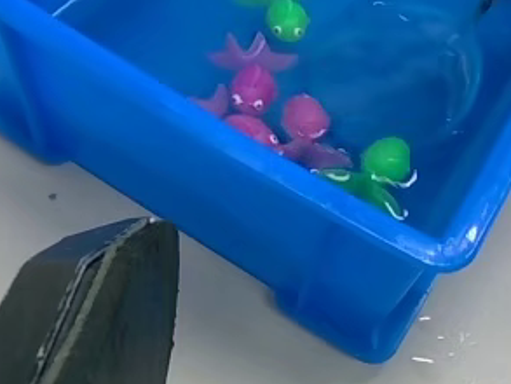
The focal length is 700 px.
Q1. How far do you reckon the magenta fish located at (304, 121) is from the pink fish located at (253, 86), in inches?
A1. 1.0

Q2. How wide does the pink fish located at (253, 86) measure, in inches?
A2. 0.7

Q3. Along the viewing direction, how far away is the pink fish located at (253, 86), in inches?
A3. 10.8

